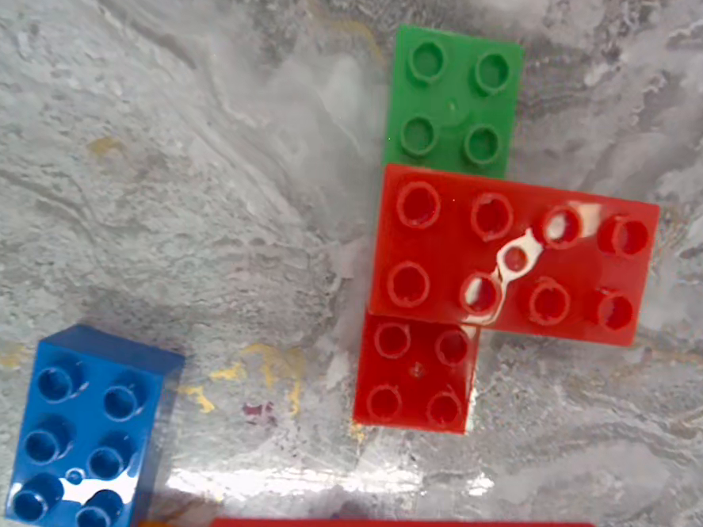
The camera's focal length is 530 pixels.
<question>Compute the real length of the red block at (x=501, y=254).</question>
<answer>about 63 millimetres</answer>
